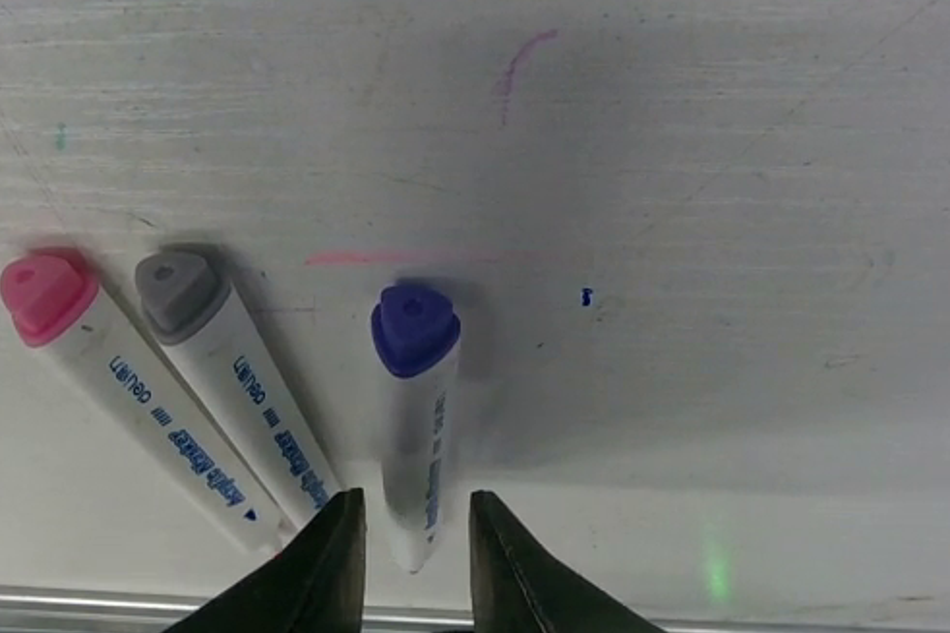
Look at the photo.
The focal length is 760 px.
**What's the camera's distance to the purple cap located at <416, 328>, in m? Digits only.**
0.106

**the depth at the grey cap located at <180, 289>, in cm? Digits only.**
10.1

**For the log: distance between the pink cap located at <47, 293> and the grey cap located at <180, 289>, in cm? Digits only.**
2.0

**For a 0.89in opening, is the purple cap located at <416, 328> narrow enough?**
yep

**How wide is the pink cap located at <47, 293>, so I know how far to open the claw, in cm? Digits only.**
1.2

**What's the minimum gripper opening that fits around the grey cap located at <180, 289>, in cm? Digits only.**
1.2

